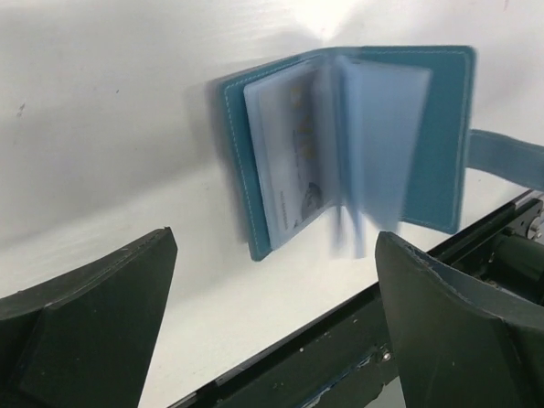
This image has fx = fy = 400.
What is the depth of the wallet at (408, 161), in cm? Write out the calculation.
Actual size ≈ 9.5 cm
Opposite edges: (392, 47), (417, 224)
Apparent size = √((417 - 392)² + (224 - 47)²) = 179 px
Distance = focal length · actual size / apparent size = 400 · 9.5 / 179 = 21.2 cm
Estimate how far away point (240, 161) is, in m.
0.212
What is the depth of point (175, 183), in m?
0.200
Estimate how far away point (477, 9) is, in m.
0.299
